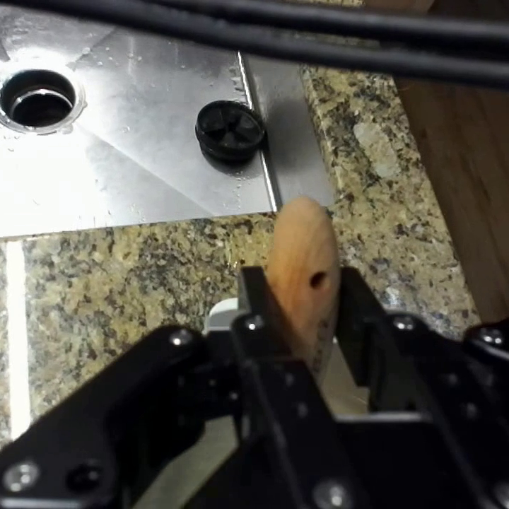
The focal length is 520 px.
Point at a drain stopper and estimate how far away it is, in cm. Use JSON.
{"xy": [232, 130], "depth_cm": 63.2}
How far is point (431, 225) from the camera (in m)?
0.459
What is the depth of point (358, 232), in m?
0.446
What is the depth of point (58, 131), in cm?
63.1
